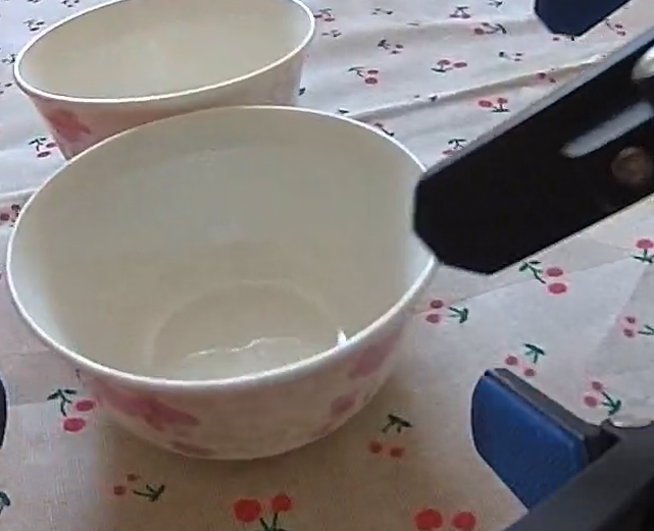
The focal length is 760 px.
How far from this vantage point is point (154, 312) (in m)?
0.217

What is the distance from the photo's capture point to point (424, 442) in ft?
0.634

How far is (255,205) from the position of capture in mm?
226

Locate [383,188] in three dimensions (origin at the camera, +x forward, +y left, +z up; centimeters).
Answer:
(20.8, -1.5, 2.1)

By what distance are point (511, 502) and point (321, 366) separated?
0.067 metres

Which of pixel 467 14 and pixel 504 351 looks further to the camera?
pixel 467 14

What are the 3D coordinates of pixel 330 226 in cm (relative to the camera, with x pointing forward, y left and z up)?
(22.3, -0.1, 1.1)

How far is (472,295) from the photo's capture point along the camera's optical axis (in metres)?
0.235

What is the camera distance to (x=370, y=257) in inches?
8.40

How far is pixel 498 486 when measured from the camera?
181mm

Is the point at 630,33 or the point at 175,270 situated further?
the point at 630,33

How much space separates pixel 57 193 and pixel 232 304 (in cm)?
6.3

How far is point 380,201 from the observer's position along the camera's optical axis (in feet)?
0.685

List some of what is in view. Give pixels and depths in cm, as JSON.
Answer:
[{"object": "bowl", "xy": [222, 271], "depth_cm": 22.9}]

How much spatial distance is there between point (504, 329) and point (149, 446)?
4.22 inches

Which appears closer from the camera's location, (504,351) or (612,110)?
(612,110)

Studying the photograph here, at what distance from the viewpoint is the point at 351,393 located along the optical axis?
0.171m

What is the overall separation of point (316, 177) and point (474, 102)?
0.436 ft
